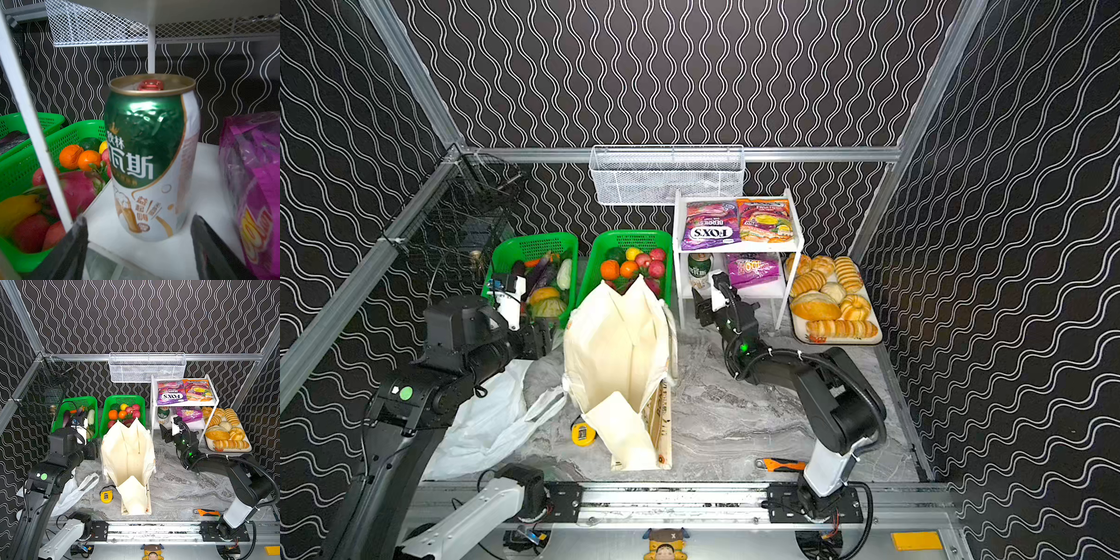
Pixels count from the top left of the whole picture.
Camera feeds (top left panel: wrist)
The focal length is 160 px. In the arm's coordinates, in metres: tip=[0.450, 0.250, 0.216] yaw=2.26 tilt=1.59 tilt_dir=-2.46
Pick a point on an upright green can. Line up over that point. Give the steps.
Upright green can: at (149, 154)
Where the gripper would land: (138, 270)
Gap right in the image ≈ 0.007 m
Gap up in the image ≈ 0.012 m
Image right, in the arm's axes = (cos(yaw), sin(yaw)) = (cos(2.26), sin(2.26)) = (-0.636, 0.772)
Image up, in the arm's axes = (-sin(yaw), cos(yaw)) = (-0.772, -0.636)
Move = gap right * image right + gap up * image up = 0.007 * (-0.636, 0.772) + 0.012 * (-0.772, -0.636) = (-0.014, -0.002) m
Target = tip + move = (0.450, 0.250) + (-0.014, -0.002) = (0.436, 0.248) m
Distance to move = sqrt((-0.014)^2 + (-0.002)^2) = 0.014 m
Lined up before moving (within 0.02 m)? 0.014 < 0.02, so yes
